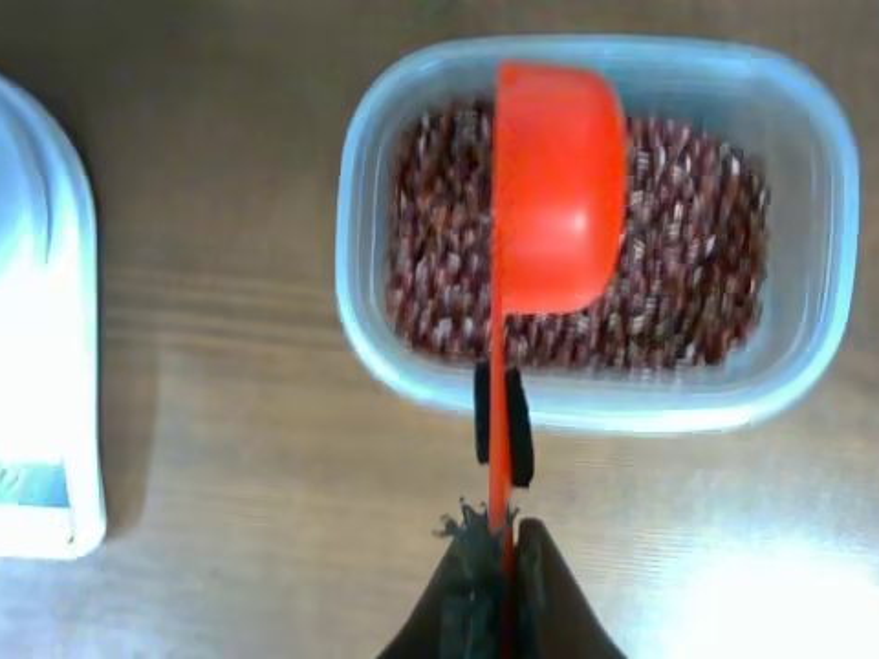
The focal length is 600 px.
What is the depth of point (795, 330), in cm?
18.8
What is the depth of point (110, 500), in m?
0.28
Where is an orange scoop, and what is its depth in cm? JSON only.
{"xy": [559, 152], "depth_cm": 12.8}
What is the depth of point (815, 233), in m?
0.18
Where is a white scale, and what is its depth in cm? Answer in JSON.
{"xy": [17, 504], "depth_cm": 26.6}
